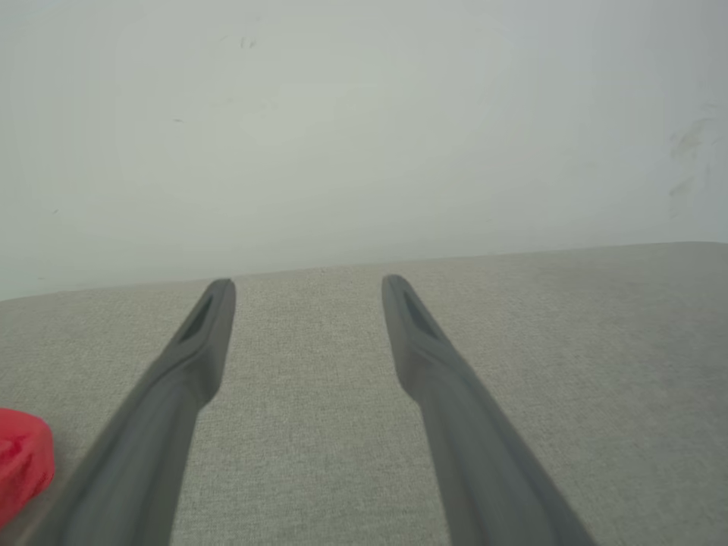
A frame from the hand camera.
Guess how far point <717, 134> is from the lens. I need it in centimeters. about 67.1cm
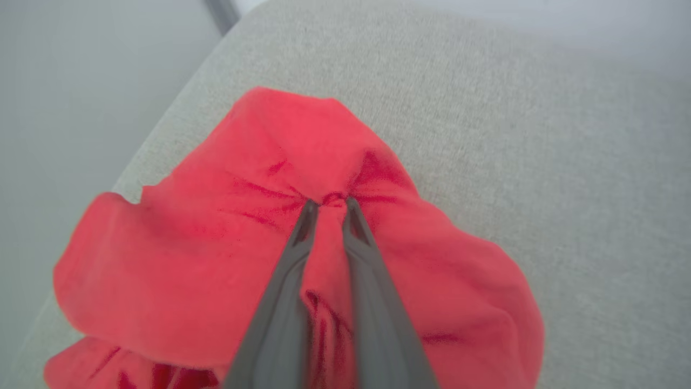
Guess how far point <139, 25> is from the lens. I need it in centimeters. about 42.5cm
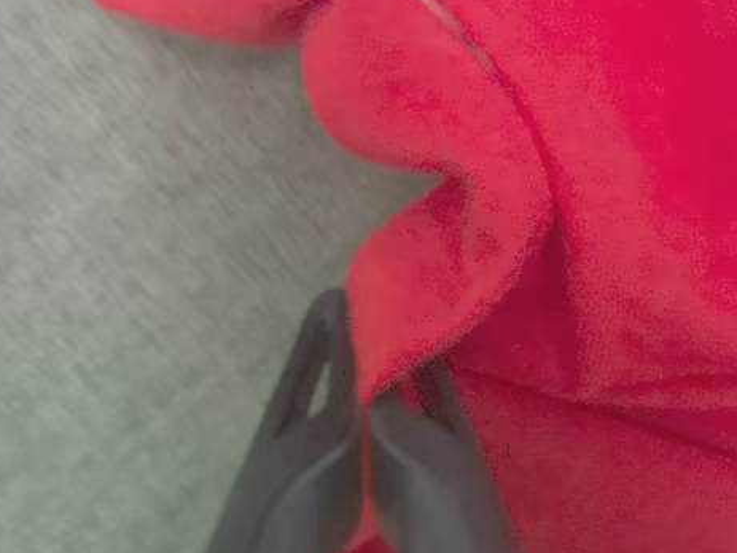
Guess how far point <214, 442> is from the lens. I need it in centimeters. about 11.2cm
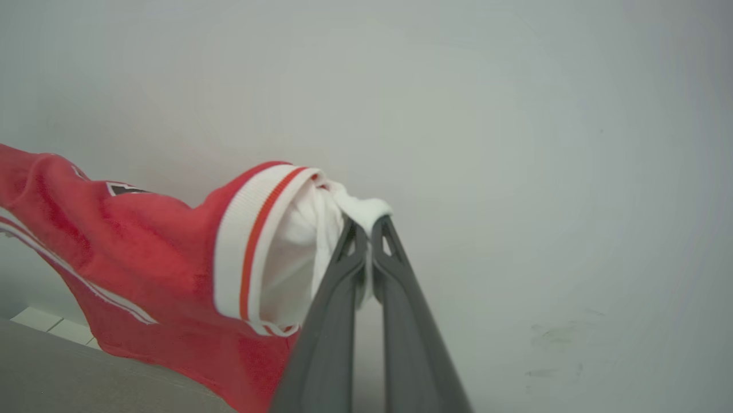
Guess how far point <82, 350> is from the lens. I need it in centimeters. about 37.6cm
